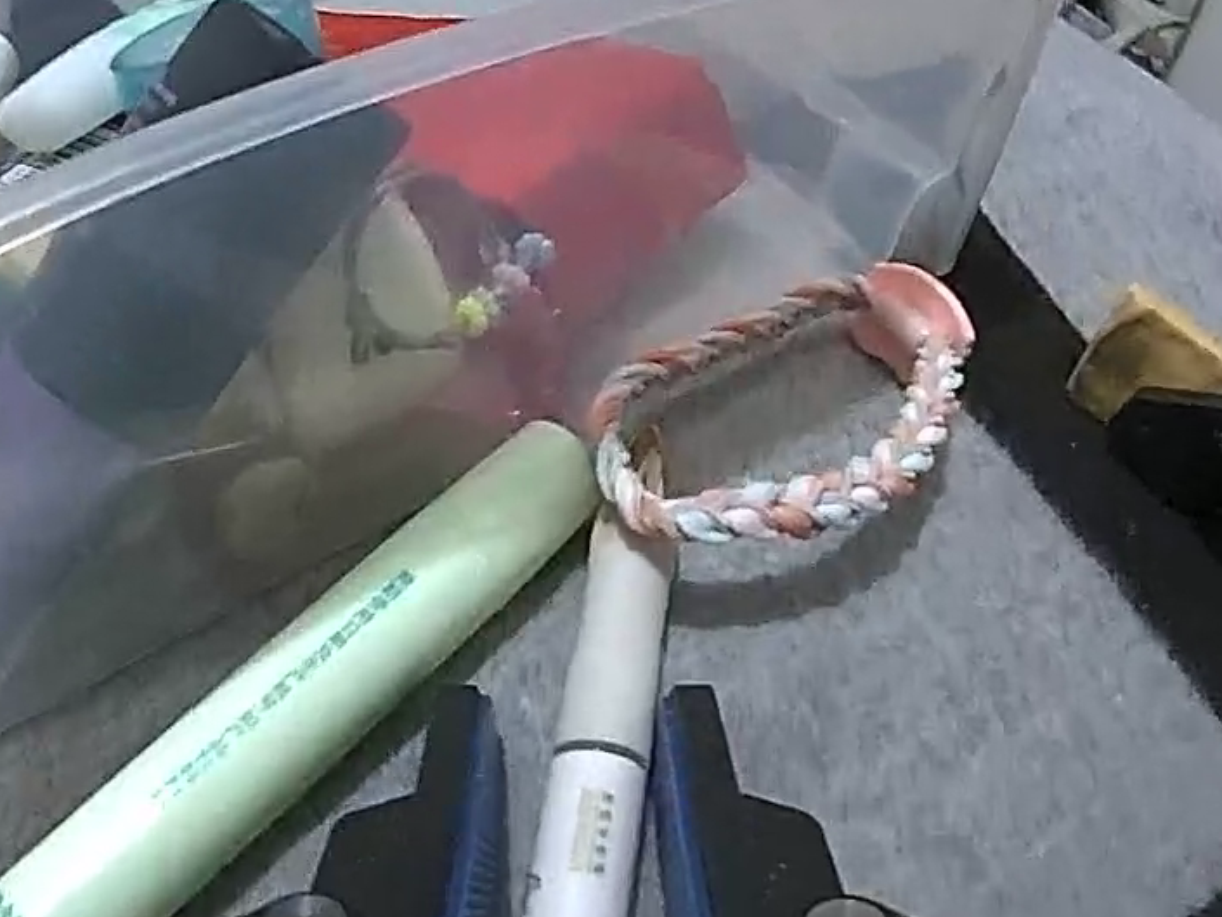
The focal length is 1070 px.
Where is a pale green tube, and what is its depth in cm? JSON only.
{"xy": [210, 786], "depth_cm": 10.3}
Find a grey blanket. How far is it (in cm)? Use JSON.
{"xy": [1115, 746], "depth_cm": 12.9}
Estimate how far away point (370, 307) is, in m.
0.11
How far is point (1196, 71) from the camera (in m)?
1.14
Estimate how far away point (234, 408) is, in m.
0.10
